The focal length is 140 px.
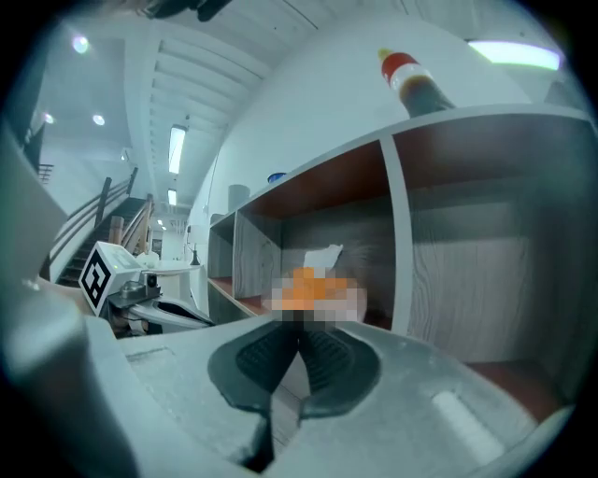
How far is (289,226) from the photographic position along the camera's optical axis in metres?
0.37

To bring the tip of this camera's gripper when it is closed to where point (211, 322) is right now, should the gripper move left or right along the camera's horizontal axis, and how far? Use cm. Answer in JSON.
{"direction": "left", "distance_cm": 10.8}

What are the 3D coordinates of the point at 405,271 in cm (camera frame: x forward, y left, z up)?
(8.4, -7.2, -2.1)

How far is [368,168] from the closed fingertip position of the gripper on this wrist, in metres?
0.17

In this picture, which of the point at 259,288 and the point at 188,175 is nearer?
the point at 259,288

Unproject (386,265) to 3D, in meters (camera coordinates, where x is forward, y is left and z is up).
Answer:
(0.201, -0.135, -0.040)

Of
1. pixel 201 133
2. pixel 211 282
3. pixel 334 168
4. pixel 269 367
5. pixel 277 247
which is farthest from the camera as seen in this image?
pixel 201 133

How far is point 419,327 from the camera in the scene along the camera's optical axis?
15.2 centimetres

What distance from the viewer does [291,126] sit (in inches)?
16.89

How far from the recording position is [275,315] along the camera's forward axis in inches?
3.72

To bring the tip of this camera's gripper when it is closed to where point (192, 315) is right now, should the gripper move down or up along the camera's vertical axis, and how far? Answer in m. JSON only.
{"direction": "down", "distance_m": 0.048}

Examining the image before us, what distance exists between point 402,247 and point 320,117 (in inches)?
17.49

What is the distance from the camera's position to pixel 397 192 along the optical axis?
3.58 inches

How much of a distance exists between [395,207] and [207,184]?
6.972ft

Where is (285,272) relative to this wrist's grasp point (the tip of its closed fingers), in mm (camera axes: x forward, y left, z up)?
(263, 34, -31)

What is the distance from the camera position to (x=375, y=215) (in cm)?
22.2

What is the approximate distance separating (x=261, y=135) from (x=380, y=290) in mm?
807

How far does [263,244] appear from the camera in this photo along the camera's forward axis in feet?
1.14

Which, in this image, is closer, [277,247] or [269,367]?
[269,367]

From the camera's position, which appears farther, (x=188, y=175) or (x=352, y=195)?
(x=188, y=175)

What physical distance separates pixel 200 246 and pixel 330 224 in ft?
4.66

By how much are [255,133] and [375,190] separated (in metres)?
0.81

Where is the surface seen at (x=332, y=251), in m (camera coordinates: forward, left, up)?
(0.274, -0.062, -0.022)

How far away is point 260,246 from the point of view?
34.0 cm

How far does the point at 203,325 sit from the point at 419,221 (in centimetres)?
32.0

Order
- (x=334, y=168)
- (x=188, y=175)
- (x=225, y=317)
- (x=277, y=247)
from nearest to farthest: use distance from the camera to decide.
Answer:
(x=334, y=168) < (x=277, y=247) < (x=225, y=317) < (x=188, y=175)

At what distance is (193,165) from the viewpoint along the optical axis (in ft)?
7.18
